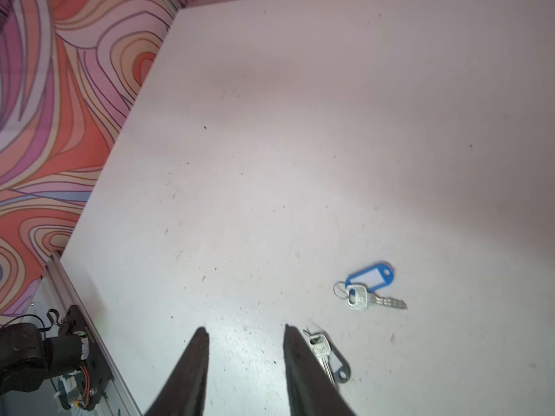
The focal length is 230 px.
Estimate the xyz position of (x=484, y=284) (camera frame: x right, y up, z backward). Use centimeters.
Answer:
(17.9, -6.3, -23.5)

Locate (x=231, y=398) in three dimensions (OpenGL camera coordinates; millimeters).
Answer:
(-59, -224, -288)

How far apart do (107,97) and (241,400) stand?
0.700m

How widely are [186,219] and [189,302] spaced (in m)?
0.128

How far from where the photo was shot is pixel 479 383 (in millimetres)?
220

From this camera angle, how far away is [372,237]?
0.909 feet

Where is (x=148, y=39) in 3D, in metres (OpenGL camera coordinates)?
(-0.358, 0.437, -0.594)

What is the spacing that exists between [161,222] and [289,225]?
10.02 inches

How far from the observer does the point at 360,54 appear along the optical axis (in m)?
0.343

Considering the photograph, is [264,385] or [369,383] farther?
[264,385]

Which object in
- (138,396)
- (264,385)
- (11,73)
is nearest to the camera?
(264,385)

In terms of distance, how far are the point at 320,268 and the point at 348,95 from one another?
0.220 meters

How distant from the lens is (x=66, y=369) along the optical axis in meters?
0.358

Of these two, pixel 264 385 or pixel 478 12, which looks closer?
pixel 264 385

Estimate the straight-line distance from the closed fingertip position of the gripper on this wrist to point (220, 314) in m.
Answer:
0.256

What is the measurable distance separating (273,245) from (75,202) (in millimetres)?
605

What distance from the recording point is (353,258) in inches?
10.98

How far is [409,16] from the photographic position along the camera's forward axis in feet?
1.080

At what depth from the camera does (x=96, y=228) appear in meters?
0.499

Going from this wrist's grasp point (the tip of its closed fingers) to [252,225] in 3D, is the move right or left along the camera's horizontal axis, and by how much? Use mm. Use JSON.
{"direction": "left", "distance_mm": 24}

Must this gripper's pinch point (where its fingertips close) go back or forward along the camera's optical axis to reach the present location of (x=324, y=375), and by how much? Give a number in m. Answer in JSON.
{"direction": "back", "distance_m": 0.022}

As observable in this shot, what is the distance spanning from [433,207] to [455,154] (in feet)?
0.186

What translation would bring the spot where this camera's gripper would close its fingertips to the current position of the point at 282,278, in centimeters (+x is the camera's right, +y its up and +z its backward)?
(2.0, -3.4, -20.9)

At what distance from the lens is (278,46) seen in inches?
16.16

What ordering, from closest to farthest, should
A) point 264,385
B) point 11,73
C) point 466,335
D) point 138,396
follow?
point 466,335
point 264,385
point 138,396
point 11,73

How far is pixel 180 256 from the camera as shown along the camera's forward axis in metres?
0.377

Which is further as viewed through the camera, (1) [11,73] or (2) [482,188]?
(1) [11,73]
